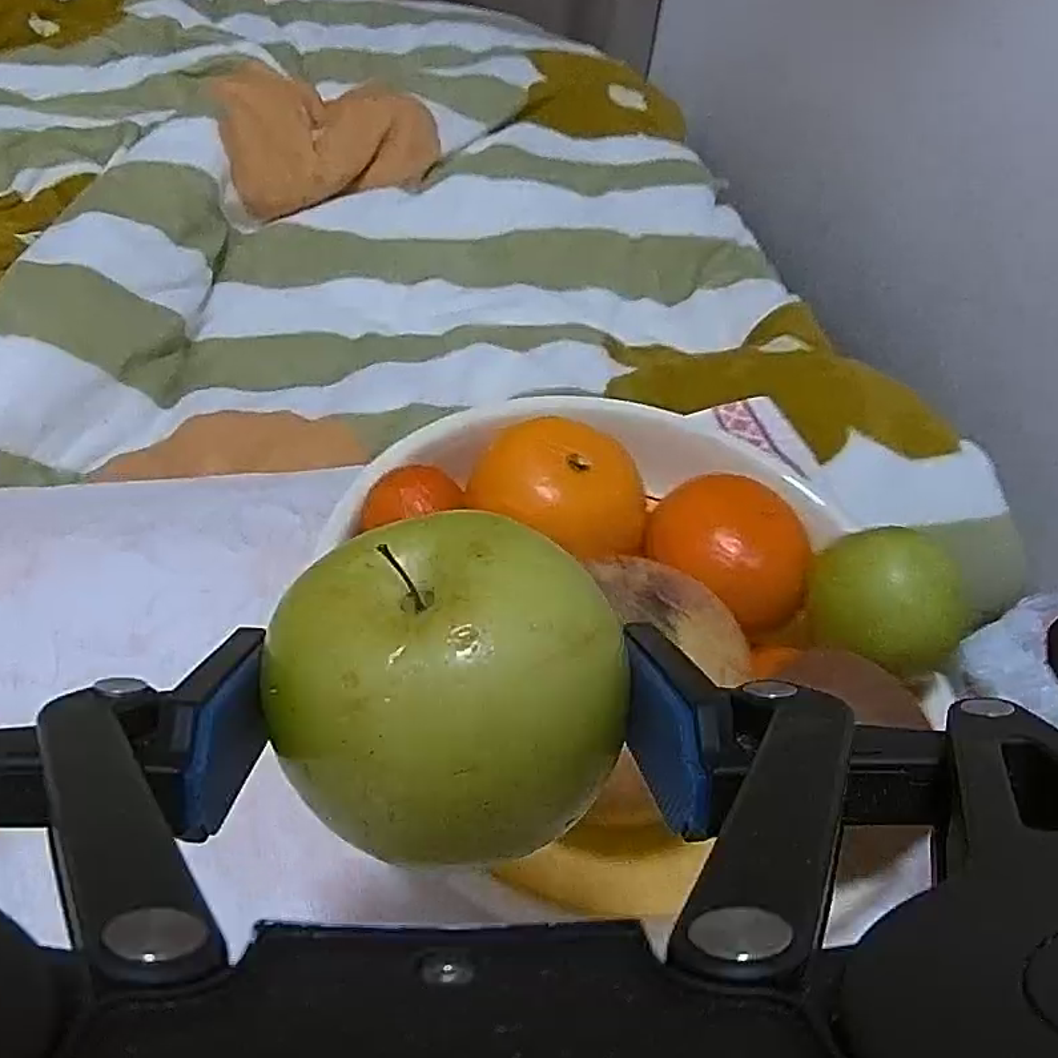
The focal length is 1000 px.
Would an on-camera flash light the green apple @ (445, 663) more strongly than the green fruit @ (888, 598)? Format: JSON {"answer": "yes"}
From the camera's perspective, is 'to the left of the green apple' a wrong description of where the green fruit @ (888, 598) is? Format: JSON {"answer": "yes"}
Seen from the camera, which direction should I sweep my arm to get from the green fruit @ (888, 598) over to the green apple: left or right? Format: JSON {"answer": "left"}
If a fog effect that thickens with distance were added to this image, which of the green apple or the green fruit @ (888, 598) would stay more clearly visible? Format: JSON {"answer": "the green apple"}
